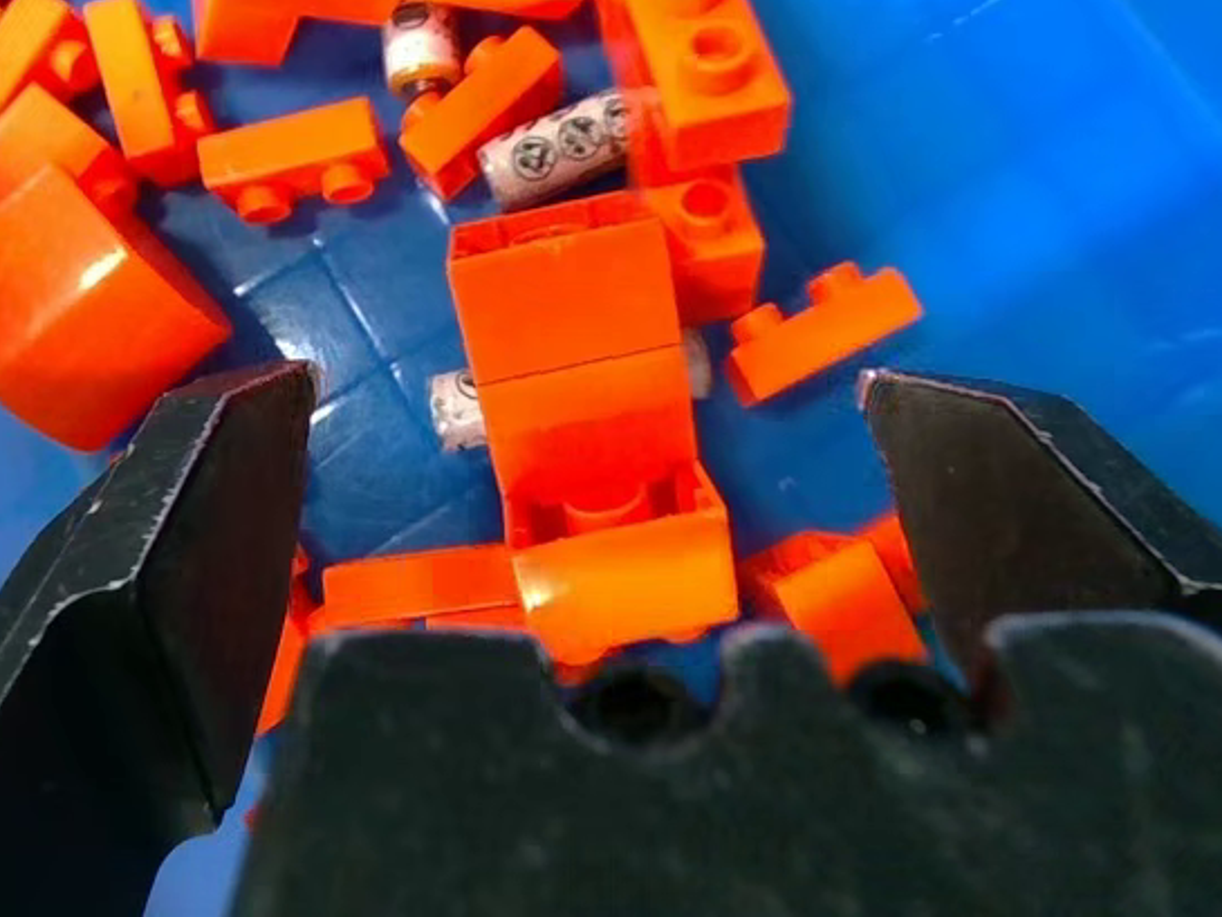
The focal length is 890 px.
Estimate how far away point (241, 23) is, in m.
0.144
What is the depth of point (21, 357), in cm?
12.1
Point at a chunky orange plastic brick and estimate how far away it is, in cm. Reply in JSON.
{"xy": [144, 54], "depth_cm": 14.4}
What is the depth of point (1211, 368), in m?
0.147
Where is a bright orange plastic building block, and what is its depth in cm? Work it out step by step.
Position in the image: (857, 310)
Edges: (726, 373), (904, 278)
Size in the image = sqrt((904 - 726)^2 + (373 - 278)^2) = 202 px
Actual size ≈ 3.1 cm
Distance from the camera = focal length * actual size / size in the image = 890 * 3.1 / 202 = 13.7 cm
